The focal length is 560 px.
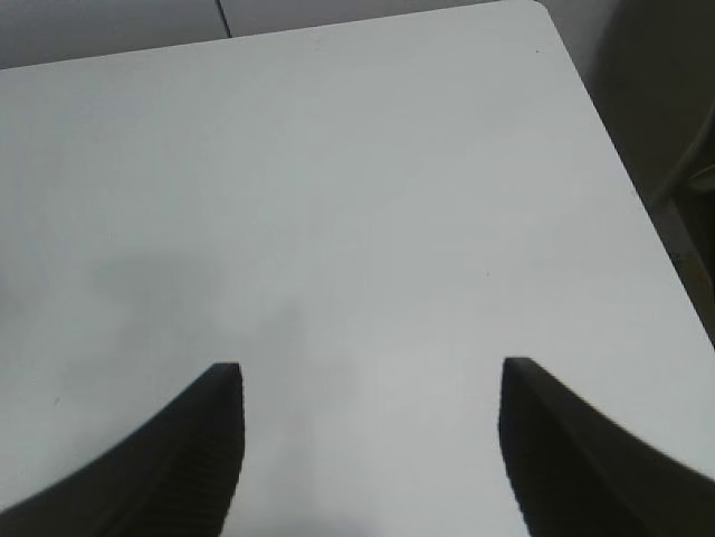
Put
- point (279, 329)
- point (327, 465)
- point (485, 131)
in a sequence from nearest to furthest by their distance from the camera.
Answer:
1. point (327, 465)
2. point (279, 329)
3. point (485, 131)

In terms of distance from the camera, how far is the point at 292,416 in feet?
1.252

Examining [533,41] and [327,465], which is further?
[533,41]

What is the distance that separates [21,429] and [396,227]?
0.310m

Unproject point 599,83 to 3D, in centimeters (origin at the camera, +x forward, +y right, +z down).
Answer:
(89.6, 38.4, -26.3)

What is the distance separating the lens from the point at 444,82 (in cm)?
58.3

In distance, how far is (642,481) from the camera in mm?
72

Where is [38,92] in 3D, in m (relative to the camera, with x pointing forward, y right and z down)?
(0.598, -0.338, -0.166)

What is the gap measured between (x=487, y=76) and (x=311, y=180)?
226 mm

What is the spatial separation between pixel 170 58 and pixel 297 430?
1.469ft

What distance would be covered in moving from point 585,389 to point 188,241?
32.9 cm

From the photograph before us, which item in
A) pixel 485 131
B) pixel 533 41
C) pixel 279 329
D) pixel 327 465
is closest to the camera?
pixel 327 465

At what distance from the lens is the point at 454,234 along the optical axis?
1.530 ft

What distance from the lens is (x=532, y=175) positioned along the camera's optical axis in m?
0.502

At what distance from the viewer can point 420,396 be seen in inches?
15.20

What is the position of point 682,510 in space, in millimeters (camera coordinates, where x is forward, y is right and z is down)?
(65, 37, 30)

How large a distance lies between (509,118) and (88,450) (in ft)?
1.483

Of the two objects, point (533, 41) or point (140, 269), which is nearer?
point (140, 269)

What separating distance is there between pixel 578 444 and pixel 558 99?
0.536m

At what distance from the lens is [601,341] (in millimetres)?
404

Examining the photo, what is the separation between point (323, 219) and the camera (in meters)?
0.482

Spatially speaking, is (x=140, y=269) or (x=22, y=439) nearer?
(x=22, y=439)

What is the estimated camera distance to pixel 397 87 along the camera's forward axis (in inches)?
22.87
